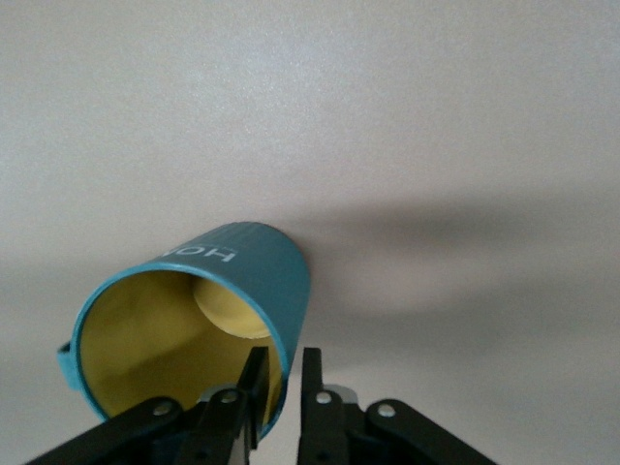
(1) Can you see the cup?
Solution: Yes.
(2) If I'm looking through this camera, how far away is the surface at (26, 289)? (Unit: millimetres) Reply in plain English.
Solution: The camera is separated from the surface at (26, 289) by 244 millimeters.
